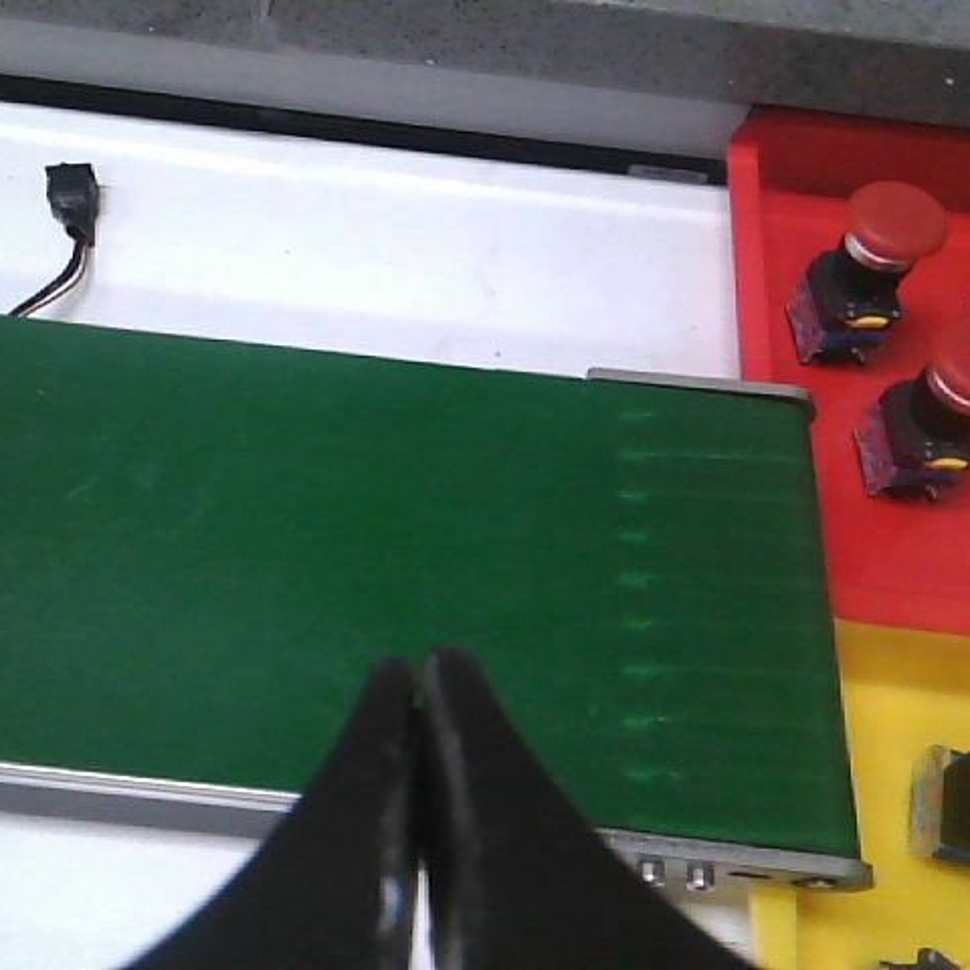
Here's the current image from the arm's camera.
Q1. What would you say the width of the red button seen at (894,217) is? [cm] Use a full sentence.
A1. The red button seen at (894,217) is approximately 3.4 centimetres in width.

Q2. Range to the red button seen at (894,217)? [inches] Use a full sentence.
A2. The red button seen at (894,217) has a depth from the camera of 14.6 inches.

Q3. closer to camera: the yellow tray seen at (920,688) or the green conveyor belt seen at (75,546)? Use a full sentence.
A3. Of the green conveyor belt seen at (75,546) and the yellow tray seen at (920,688), the one nearer the lens is the green conveyor belt.

